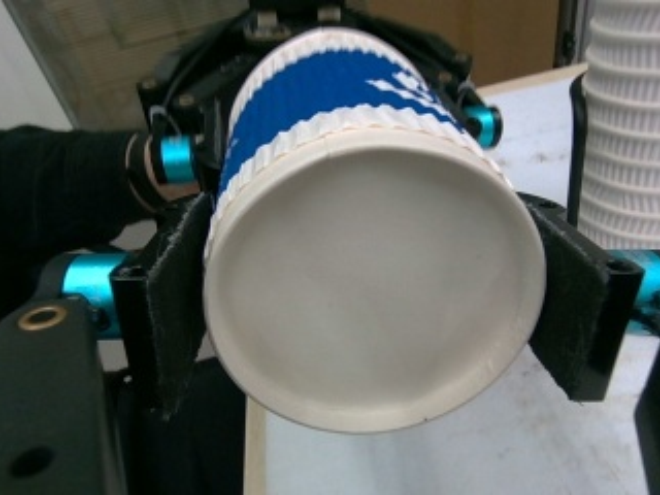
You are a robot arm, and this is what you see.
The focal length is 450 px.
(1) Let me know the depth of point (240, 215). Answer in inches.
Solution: 2.7 inches
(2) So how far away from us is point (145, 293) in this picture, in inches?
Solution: 2.8 inches
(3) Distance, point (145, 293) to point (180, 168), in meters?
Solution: 0.082 meters
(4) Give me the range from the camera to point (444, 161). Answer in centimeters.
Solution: 6.6 centimeters
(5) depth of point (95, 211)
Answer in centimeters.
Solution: 31.4 centimeters
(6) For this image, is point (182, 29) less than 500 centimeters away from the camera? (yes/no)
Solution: yes
